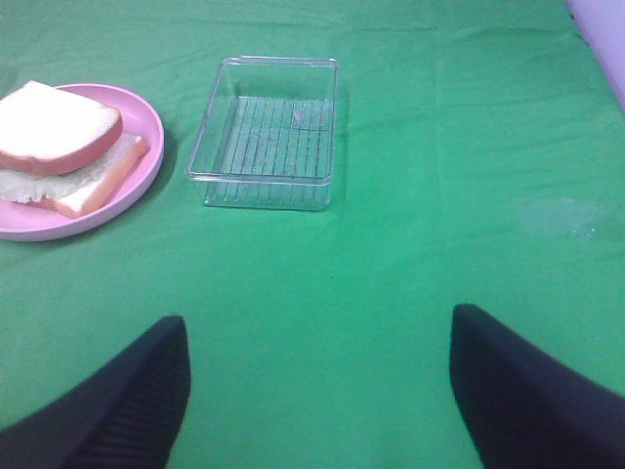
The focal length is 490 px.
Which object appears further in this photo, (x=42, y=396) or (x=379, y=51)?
(x=379, y=51)

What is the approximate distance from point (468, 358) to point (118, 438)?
0.07 m

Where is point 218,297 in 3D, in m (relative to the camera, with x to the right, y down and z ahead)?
(-0.078, 0.066, 0.404)

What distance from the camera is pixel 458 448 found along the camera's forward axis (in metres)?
0.33

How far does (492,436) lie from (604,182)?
0.47m

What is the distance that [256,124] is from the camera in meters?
0.55

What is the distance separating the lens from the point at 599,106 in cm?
56.5

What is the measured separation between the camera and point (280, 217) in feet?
1.51

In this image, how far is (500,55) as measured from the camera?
635 millimetres

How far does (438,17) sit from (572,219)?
14.86 inches

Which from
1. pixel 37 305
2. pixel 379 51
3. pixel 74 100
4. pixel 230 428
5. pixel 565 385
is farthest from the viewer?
pixel 379 51

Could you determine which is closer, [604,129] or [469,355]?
[469,355]

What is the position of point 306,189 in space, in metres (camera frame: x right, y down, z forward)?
(-0.006, -0.026, 0.444)

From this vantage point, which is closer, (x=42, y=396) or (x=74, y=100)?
(x=42, y=396)

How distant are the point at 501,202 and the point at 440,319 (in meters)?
0.15

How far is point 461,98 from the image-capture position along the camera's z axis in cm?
57.8

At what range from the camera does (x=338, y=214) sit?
46.2cm

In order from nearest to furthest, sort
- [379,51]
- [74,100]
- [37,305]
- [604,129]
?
[37,305], [74,100], [604,129], [379,51]

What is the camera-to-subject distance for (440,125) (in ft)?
1.79

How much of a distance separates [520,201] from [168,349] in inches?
17.16

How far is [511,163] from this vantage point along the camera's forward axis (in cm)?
50.6

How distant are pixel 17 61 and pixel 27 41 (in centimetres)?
4.5

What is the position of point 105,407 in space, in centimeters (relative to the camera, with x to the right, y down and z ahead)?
(-3.2, 3.0, 7.7)
